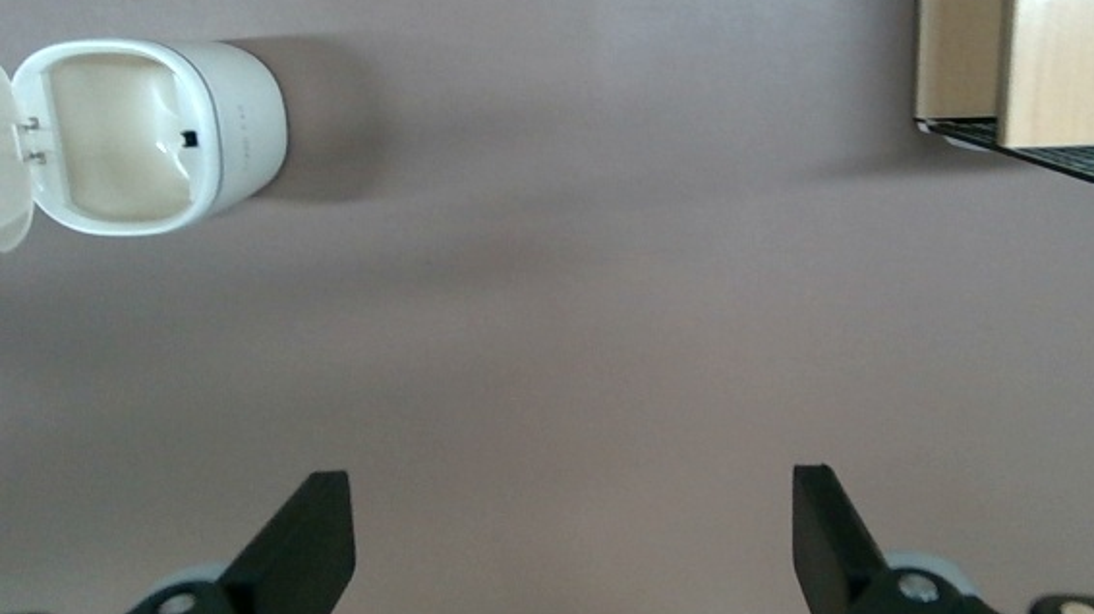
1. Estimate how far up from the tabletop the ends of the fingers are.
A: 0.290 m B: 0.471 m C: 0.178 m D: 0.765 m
B
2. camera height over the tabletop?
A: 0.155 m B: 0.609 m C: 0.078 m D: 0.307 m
B
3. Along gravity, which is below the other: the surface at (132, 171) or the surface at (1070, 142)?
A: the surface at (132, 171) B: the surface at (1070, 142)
A
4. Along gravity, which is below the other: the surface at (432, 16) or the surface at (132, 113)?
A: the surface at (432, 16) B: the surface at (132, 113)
A
